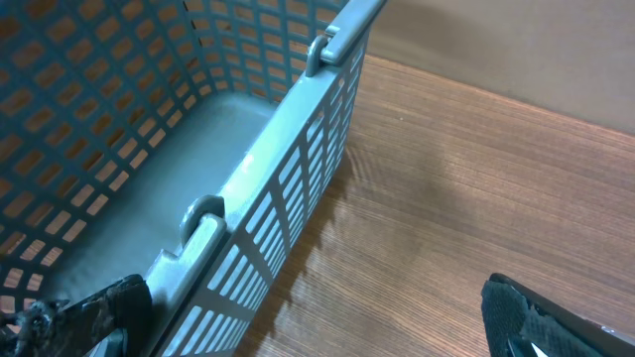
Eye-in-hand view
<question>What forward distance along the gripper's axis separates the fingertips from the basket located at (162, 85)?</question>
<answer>Around 352 mm forward.</answer>
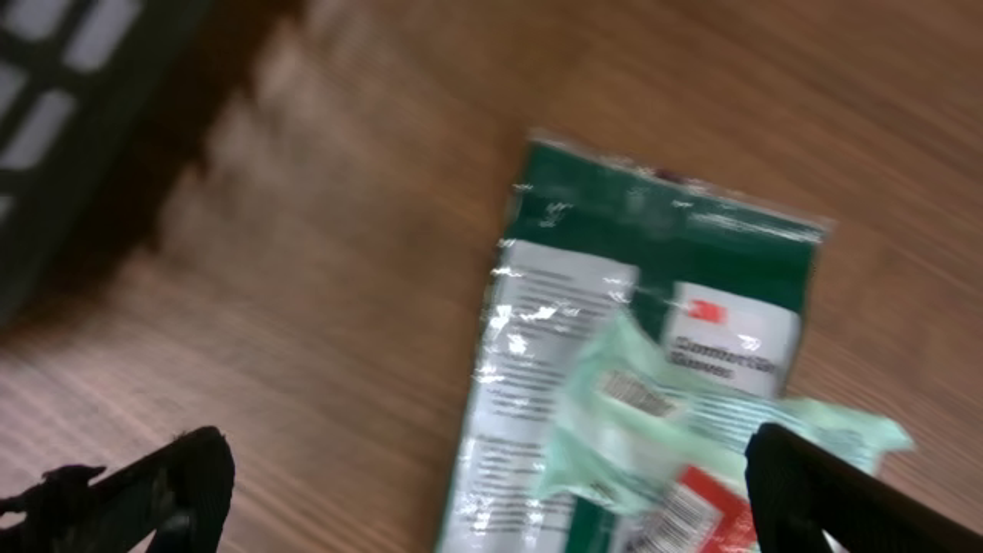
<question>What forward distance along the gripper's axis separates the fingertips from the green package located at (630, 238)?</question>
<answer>Around 131 mm forward.</answer>
